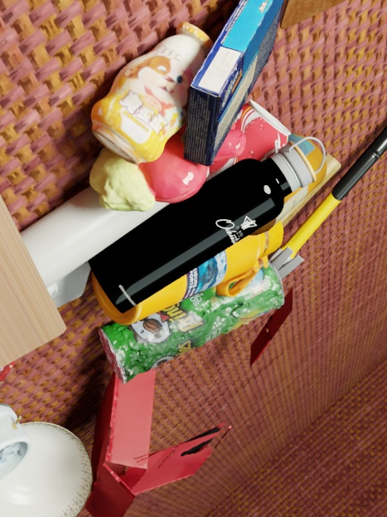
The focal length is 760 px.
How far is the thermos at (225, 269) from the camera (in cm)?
83.1
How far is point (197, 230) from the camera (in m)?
0.652
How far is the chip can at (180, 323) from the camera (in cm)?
90.8
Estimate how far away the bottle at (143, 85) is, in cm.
57.6
